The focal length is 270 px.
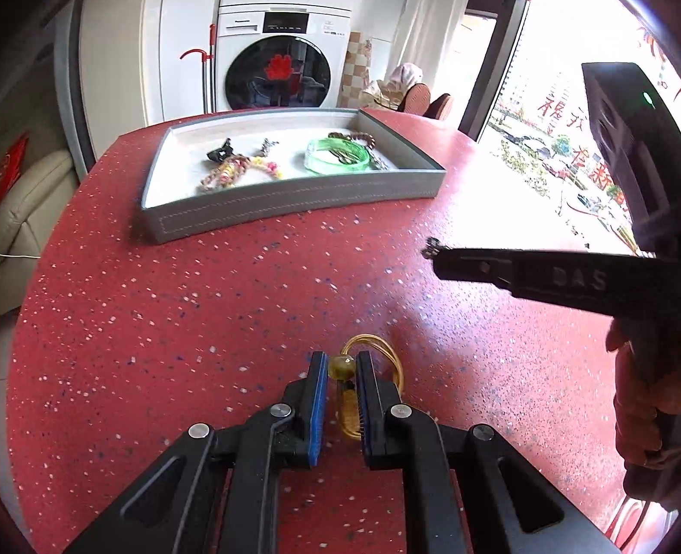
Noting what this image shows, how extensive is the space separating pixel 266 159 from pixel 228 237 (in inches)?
5.29

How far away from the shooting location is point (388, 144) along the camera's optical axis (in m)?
0.33

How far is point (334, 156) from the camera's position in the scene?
296 mm

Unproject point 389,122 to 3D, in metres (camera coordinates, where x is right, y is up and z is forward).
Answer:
(0.096, 0.306, 0.458)

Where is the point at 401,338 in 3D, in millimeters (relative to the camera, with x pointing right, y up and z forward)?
(38, -39, 162)

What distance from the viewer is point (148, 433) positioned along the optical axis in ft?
0.32

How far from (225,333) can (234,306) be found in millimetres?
19

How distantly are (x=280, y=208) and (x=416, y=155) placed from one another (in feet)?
0.61

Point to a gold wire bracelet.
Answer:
(378, 348)

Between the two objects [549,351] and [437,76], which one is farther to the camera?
[437,76]

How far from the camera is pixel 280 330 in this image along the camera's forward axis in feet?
0.50

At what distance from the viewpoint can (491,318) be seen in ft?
0.61

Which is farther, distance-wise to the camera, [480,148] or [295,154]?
[480,148]

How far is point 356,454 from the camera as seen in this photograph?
114mm

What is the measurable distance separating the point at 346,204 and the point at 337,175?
37 mm

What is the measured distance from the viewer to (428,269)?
0.677 feet

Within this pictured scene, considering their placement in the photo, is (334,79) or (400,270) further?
(334,79)

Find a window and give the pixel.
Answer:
(555, 147)

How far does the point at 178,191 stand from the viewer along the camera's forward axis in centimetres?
22.4

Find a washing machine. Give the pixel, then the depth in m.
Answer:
(279, 69), 0.918 m
